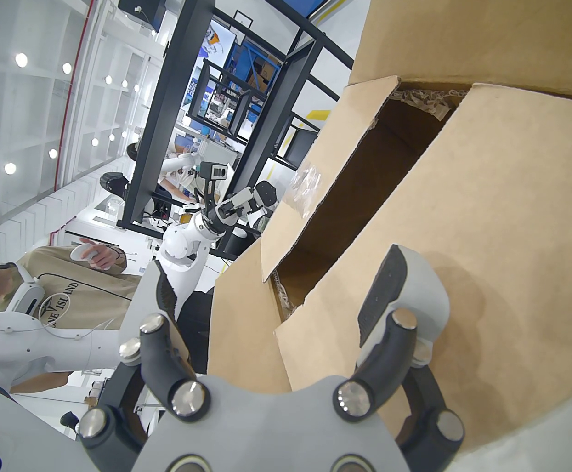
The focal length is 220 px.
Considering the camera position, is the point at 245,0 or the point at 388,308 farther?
the point at 245,0

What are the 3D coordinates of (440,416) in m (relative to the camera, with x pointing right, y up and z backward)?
(0.046, -0.054, -0.063)

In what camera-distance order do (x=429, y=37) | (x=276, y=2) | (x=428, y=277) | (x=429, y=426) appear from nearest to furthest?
(x=429, y=426)
(x=428, y=277)
(x=429, y=37)
(x=276, y=2)

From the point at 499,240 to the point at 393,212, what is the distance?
5.9cm

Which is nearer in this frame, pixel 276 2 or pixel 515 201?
pixel 515 201

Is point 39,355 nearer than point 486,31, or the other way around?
point 486,31

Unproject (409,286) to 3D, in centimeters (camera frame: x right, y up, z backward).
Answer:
(4.4, -1.9, -8.0)

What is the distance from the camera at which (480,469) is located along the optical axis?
7.2 cm

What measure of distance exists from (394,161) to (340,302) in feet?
0.742

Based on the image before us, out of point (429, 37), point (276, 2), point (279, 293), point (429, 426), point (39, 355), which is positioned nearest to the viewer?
point (429, 426)

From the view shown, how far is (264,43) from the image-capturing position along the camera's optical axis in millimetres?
865

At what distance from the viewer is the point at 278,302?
241mm

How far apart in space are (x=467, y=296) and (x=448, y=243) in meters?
0.027

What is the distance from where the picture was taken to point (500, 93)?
4.35 inches

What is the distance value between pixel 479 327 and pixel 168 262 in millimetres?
589

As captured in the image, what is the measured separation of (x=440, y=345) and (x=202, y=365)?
2.827 feet

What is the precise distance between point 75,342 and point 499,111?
28.12 inches

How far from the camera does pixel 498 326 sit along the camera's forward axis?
8.5 centimetres

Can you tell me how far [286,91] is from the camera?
74.8 cm

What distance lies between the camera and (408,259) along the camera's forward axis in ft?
0.289

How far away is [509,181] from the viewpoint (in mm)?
96

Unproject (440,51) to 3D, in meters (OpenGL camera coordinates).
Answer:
(0.108, 0.129, -0.146)

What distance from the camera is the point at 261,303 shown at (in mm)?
253
